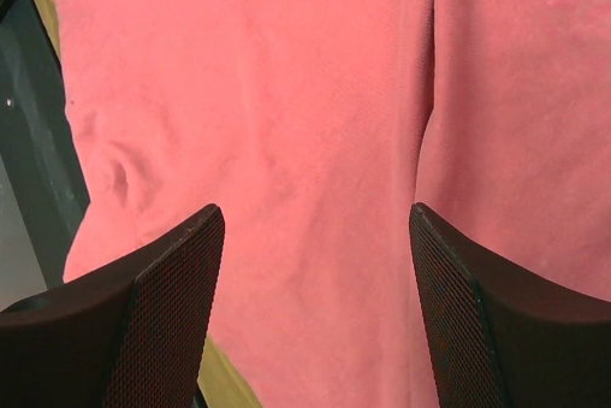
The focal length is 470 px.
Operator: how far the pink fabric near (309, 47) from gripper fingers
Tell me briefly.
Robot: Right now, the pink fabric near (309, 47) is 150 mm from the gripper tips.
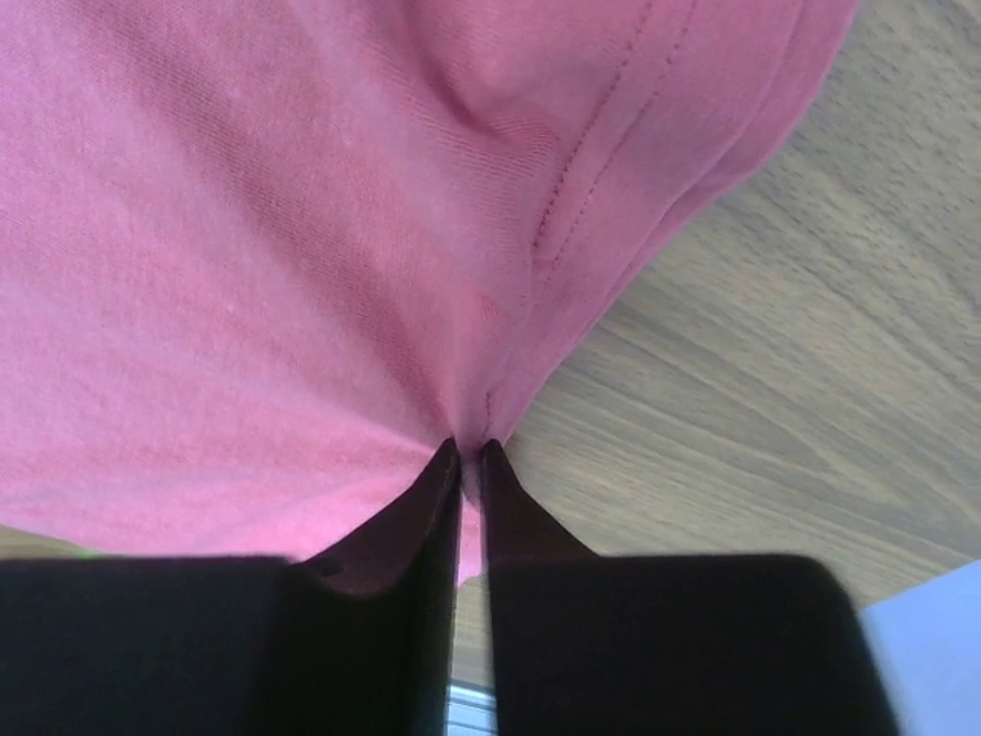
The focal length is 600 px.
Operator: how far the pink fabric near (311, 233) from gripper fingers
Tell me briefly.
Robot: Right now, the pink fabric near (311, 233) is 64 mm from the gripper tips.
